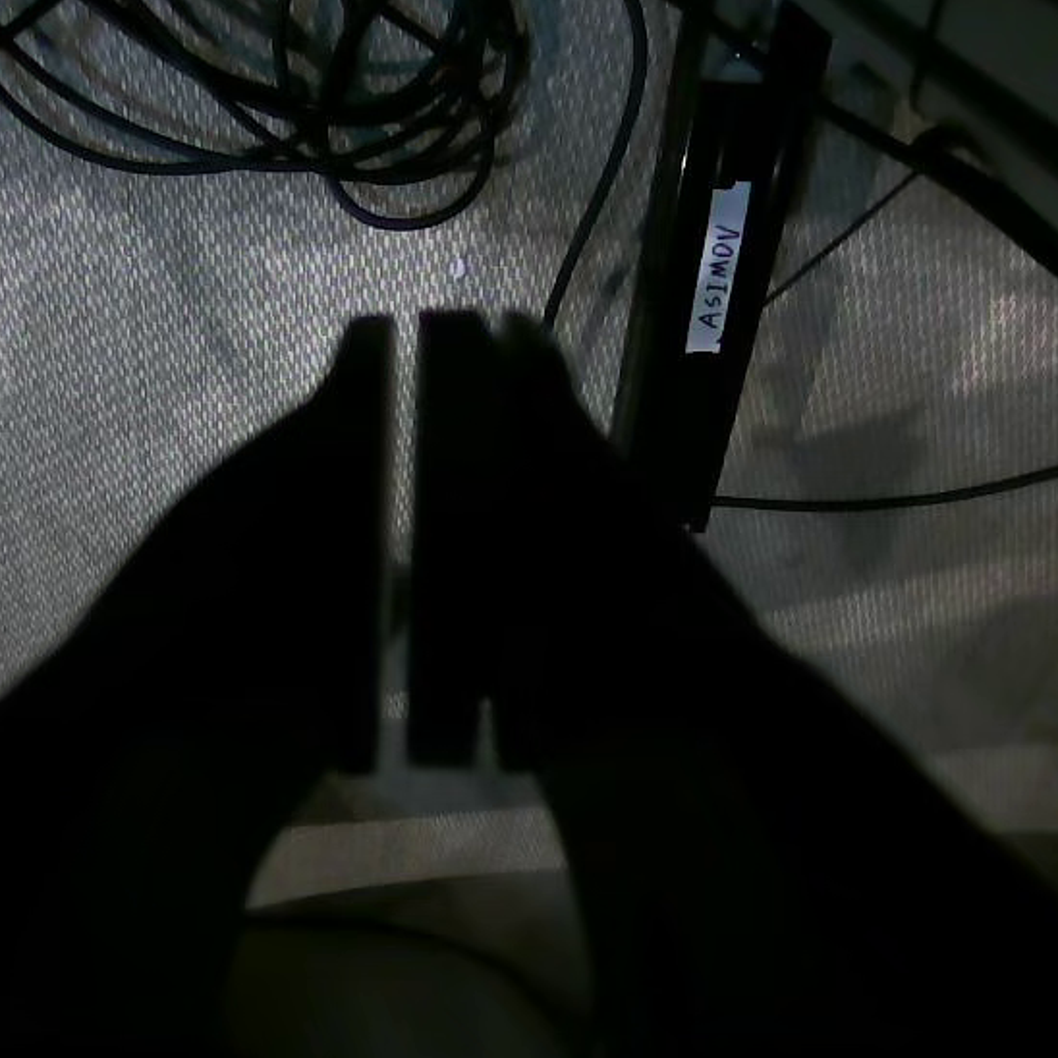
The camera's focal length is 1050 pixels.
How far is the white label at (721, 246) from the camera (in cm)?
63.1
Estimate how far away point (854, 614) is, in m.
0.874
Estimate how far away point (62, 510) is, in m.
0.806
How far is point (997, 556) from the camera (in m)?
0.841
